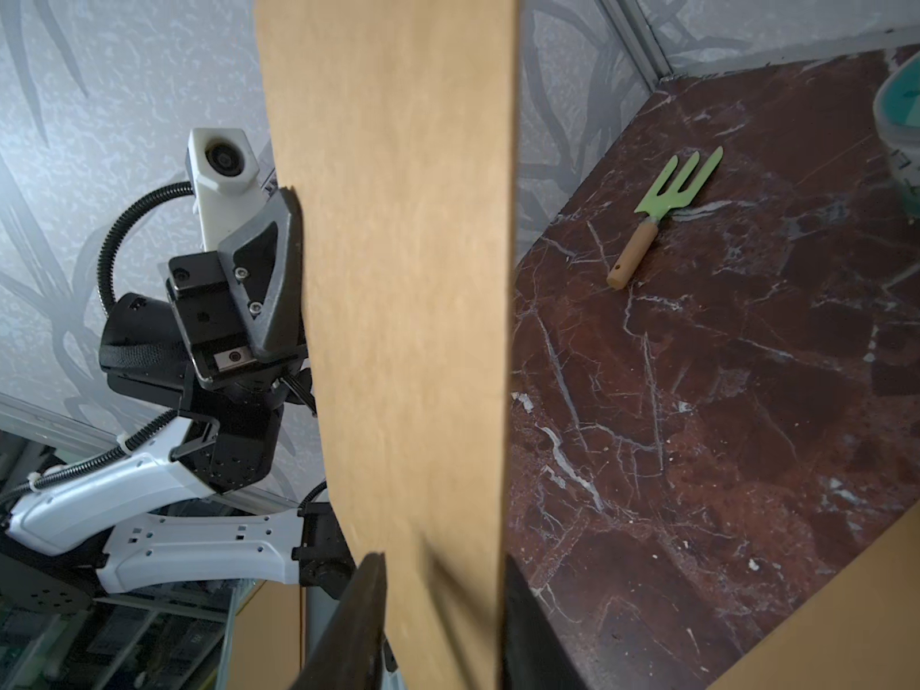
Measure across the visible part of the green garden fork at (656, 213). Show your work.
Physical size ≈ 19.3 cm
Edges: (608, 282), (699, 154)
Size in the image = √((699 − 608)² + (282 − 154)²) = 157 px
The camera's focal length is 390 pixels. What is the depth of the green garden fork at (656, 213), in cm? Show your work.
Depth = focal length × physical size ÷ size in the image = 390 × 19.3 ÷ 157 = 47.9 cm
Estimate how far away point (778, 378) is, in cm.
31.1
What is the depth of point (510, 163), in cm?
4.8
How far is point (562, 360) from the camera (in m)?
0.489
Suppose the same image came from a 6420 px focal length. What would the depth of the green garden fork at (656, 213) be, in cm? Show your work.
Depth = focal length × physical size ÷ size in the image = 6420 × 19.3 ÷ 157 = 789.2 cm
